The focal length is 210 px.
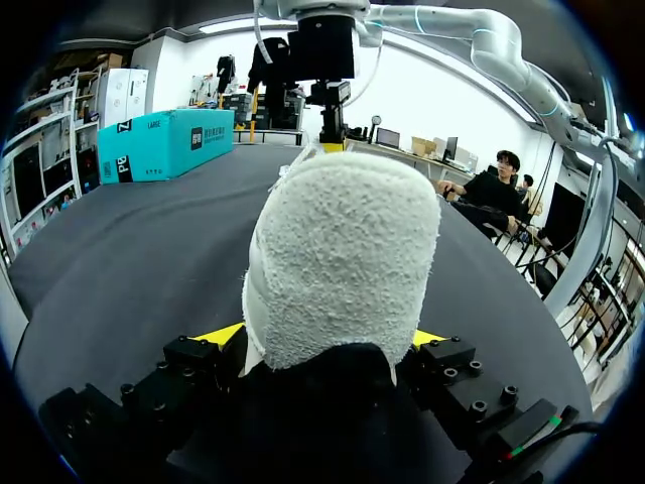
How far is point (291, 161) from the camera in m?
0.591

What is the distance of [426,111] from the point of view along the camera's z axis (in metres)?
2.527

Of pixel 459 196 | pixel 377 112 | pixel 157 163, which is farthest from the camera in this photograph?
pixel 377 112

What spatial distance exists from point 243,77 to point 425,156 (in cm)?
298.7

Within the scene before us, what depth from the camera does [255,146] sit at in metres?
0.798

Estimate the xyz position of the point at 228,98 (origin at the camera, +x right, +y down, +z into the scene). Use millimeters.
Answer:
(-1211, -1951, 2098)

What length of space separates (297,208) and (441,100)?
385.8 centimetres

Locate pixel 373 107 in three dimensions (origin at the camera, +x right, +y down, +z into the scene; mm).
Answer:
(762, -2016, 2531)

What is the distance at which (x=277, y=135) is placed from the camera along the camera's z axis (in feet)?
9.100

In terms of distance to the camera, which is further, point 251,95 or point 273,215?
point 251,95

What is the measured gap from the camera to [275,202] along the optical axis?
0.205ft

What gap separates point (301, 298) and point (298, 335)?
0.014 metres

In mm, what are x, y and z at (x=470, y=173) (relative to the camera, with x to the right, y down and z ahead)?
(2409, -1177, 2664)

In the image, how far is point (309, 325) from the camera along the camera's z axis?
6.5 cm

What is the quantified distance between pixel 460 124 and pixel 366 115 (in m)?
1.716

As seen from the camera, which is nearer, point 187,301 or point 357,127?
point 187,301

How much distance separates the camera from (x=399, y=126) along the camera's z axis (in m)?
2.676

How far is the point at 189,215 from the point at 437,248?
341mm

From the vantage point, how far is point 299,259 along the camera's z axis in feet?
0.202

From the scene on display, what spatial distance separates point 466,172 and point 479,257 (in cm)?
336.5

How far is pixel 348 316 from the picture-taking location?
0.210ft

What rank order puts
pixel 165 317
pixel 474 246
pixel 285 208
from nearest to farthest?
pixel 285 208
pixel 165 317
pixel 474 246

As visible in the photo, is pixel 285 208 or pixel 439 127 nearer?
pixel 285 208
